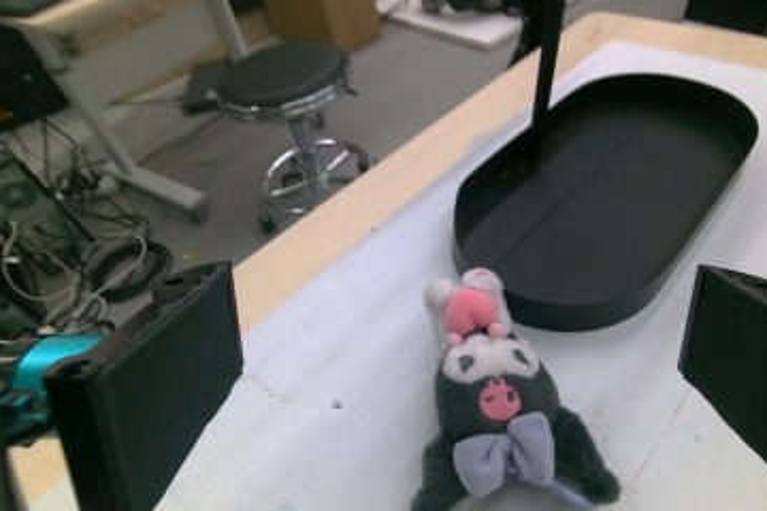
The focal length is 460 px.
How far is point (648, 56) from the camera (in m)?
0.511
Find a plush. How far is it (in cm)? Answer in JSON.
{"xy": [512, 435], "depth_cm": 20.7}
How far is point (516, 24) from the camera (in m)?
2.069
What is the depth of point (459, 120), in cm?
50.8
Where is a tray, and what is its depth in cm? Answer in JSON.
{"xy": [584, 207], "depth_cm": 36.2}
